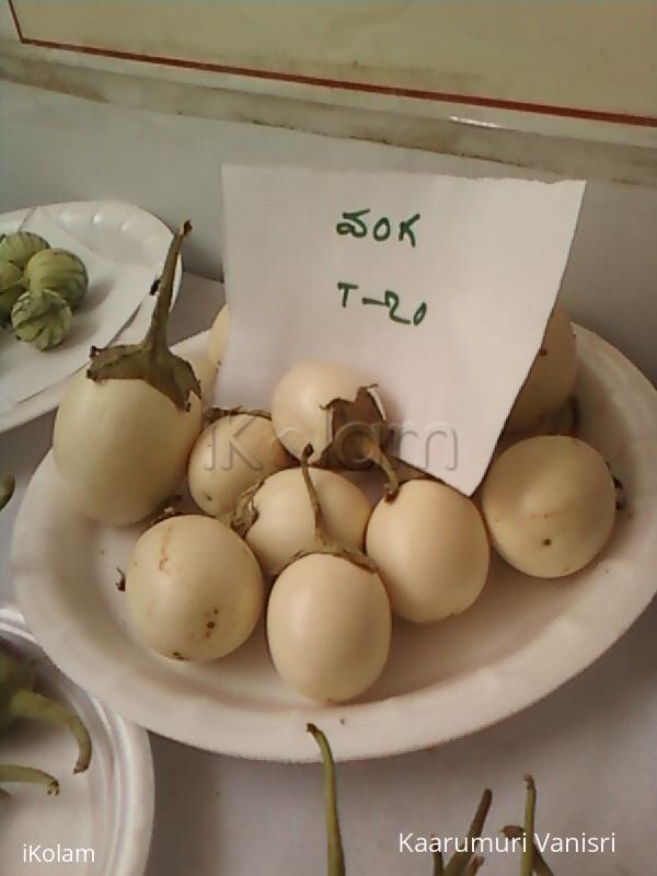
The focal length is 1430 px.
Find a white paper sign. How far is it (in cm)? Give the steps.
Pixel: (398, 295)
Endpoints: (227, 258), (542, 324)
Size in pixels = sqrt((542 - 227)**2 + (324 - 258)**2) = 322 px
Actual size ~ 12.5 cm
Distance = focal length * actual size / size in pixels = 1430 * 12.5 / 322 = 55.5 cm
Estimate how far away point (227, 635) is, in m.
0.523
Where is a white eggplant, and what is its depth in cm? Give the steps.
Pixel: (129, 422)
Endpoints: (99, 520), (188, 227)
Size in pixels = sqrt((188 - 99)**2 + (520 - 227)**2) = 306 px
Actual size ~ 12.0 cm
Distance = focal length * actual size / size in pixels = 1430 * 12.0 / 306 = 56.1 cm
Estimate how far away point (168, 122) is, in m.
0.697
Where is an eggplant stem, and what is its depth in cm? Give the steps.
Pixel: (165, 294)
Endpoints: (153, 356), (183, 222)
Size in pixels = sqrt((183 - 153)**2 + (356 - 222)**2) = 137 px
Actual size ~ 5.3 cm
Distance = focal length * actual size / size in pixels = 1430 * 5.3 / 137 = 55.3 cm
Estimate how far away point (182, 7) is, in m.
0.636
